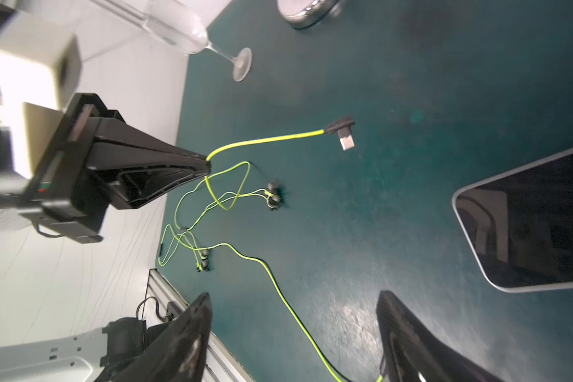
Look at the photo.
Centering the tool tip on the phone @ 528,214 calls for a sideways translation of 16.6 cm to the right.
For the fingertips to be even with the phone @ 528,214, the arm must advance 6.8 cm.
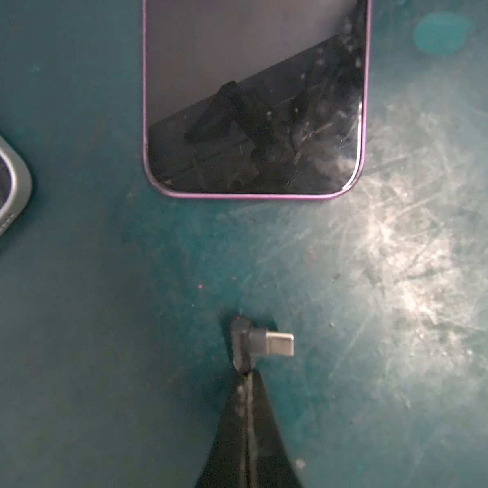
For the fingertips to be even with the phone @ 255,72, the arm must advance 3.7 cm.
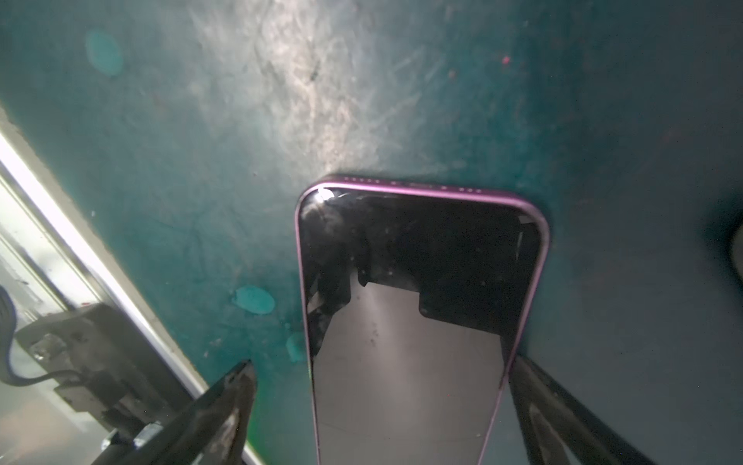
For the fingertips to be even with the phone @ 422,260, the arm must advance 0.8 cm.
